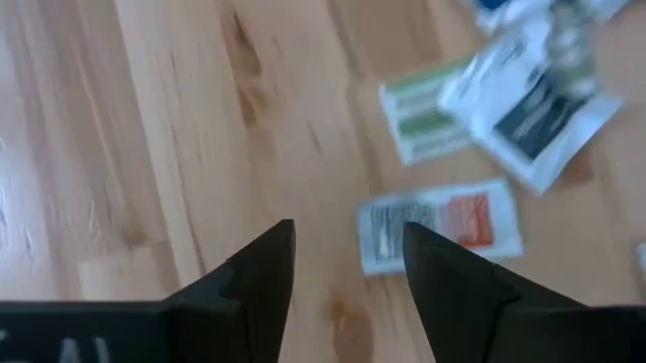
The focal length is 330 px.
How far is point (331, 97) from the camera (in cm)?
13.4
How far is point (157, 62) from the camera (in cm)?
14.0
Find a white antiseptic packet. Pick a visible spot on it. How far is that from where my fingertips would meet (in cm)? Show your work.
Where the fingertips would meet: at (355, 241), depth ≈ 11.0 cm
White antiseptic packet: at (467, 212), depth ≈ 12.8 cm
Ahead = object depth − fingertip depth = 12.8 − 11.0 = 1.8 cm
Right of the fingertips ≈ 4.6 cm
Down from the fingertips ≈ -0.8 cm
Total distance = √(ahead² + right² + down²) = √(1.8² + 4.6² + (-0.8)²) = 5.0 cm
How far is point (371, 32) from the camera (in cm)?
13.4
